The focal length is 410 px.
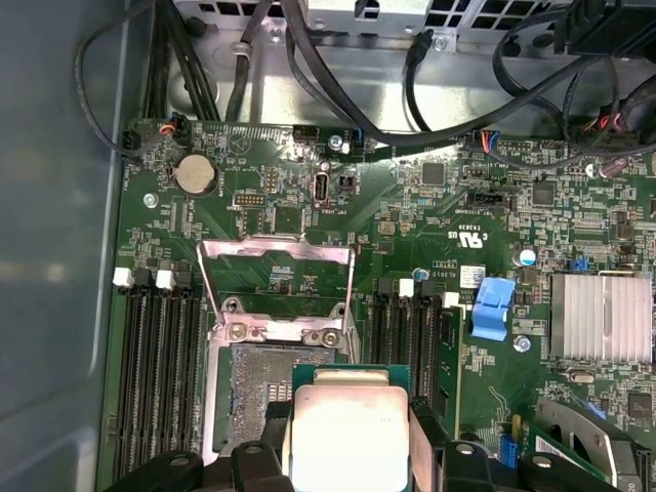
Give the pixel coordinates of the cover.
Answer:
(276, 243)

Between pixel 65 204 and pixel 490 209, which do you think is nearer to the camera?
pixel 65 204

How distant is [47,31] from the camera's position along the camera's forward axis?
0.153m

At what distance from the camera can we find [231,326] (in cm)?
20.0

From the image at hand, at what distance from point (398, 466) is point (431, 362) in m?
0.066

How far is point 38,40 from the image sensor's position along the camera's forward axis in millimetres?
148

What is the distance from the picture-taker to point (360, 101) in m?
0.228

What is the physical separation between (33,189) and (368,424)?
0.151 meters

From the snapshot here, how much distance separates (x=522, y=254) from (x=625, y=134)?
0.085 meters

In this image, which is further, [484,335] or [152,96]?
[152,96]

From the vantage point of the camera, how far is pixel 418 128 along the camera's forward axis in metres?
0.226

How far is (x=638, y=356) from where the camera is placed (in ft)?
0.644

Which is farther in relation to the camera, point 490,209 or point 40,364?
point 490,209

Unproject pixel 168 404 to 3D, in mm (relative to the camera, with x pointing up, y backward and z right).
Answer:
(-77, -202, -79)

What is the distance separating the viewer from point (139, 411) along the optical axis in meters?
0.202

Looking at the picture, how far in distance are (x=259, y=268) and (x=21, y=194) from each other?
0.339 feet

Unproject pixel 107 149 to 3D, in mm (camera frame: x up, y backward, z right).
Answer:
(50, -201, -109)

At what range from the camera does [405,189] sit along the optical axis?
0.694 ft
